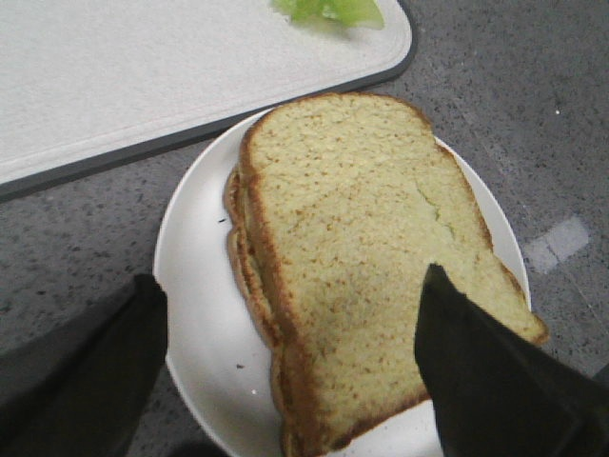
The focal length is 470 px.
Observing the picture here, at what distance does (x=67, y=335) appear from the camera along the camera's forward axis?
7.9 cm

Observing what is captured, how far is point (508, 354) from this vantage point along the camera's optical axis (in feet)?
0.263

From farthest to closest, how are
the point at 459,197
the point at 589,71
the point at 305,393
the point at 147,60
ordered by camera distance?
1. the point at 589,71
2. the point at 147,60
3. the point at 459,197
4. the point at 305,393

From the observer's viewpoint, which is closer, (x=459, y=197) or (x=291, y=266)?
(x=291, y=266)

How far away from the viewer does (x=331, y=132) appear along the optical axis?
0.687 feet

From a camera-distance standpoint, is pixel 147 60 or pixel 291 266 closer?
pixel 291 266

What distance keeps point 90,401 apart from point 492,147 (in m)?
0.275

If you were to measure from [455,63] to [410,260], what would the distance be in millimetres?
177

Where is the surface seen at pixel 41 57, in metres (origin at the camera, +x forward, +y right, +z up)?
(0.225, -0.126, 0.072)

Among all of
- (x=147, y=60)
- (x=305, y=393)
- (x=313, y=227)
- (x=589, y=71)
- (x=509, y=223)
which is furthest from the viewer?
(x=589, y=71)

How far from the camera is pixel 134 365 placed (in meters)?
0.091

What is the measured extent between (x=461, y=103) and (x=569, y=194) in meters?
0.090

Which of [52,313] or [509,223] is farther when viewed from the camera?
[509,223]

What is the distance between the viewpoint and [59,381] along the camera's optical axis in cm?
6.8

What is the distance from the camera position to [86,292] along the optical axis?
0.196 m

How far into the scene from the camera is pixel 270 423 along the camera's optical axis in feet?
0.600

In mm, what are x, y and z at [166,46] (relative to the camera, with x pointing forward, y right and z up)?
(247, -73, 85)

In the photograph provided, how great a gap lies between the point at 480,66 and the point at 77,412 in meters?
0.316

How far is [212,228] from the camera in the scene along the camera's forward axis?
20.7 cm

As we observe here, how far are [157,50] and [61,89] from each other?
0.051 metres

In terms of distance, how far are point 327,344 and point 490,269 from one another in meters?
0.083

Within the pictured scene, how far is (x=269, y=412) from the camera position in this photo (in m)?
0.186

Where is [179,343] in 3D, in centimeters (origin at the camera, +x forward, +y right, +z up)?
(18.1, -4.9, -5.3)
